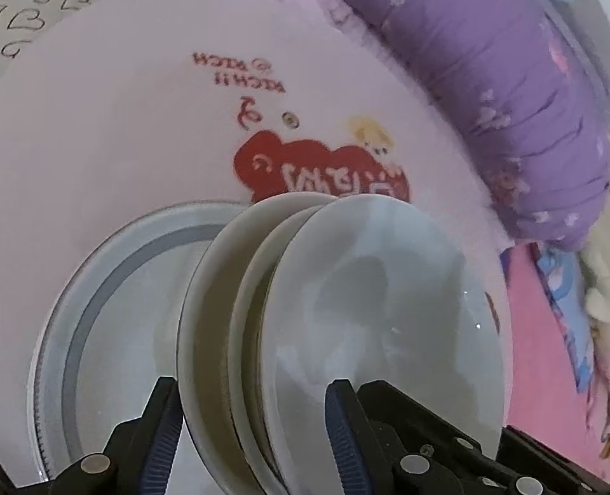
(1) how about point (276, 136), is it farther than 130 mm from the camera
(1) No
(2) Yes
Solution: (2) Yes
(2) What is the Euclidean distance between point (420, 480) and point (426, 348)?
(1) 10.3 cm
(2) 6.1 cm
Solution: (1) 10.3 cm
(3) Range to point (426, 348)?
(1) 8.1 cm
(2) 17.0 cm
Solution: (2) 17.0 cm
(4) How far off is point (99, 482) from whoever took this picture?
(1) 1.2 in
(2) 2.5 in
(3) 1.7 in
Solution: (2) 2.5 in
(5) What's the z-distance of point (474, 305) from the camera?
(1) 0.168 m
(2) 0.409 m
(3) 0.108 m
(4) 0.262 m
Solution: (1) 0.168 m
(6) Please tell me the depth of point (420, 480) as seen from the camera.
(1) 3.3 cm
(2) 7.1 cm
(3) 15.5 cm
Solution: (2) 7.1 cm
